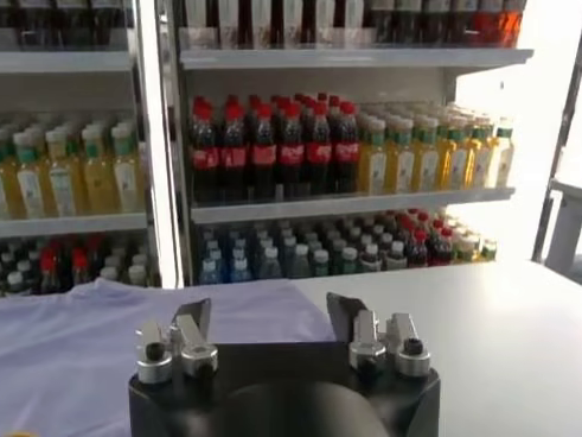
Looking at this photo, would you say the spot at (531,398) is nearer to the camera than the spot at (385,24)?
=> Yes
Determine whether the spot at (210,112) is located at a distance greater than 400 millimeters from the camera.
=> Yes
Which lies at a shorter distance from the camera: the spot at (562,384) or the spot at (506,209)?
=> The spot at (562,384)
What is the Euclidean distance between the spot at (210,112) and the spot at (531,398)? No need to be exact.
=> Approx. 813 millimeters
